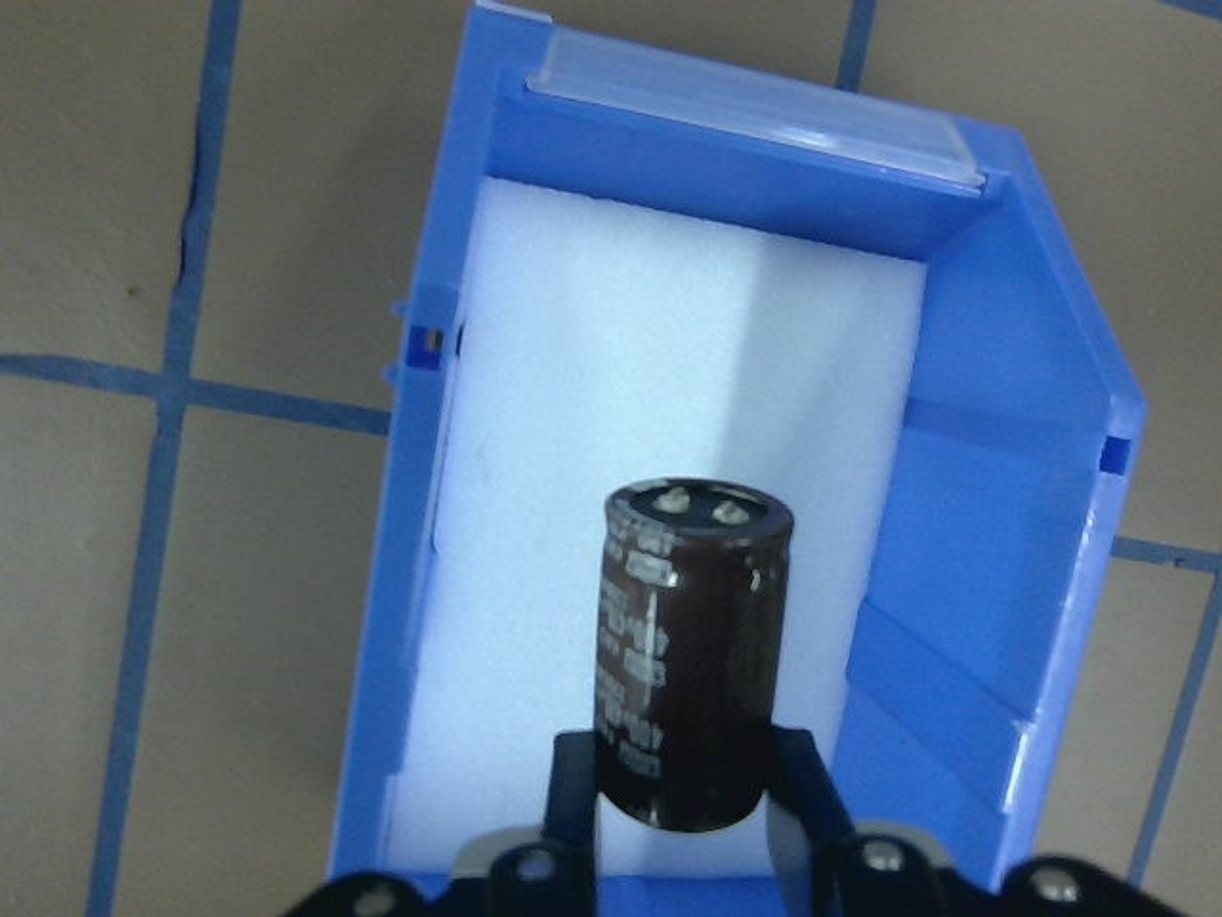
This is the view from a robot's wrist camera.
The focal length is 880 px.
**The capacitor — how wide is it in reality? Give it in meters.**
0.03 m.

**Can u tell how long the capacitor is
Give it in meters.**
0.06 m.

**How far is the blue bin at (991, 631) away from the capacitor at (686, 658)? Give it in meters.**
0.20 m.

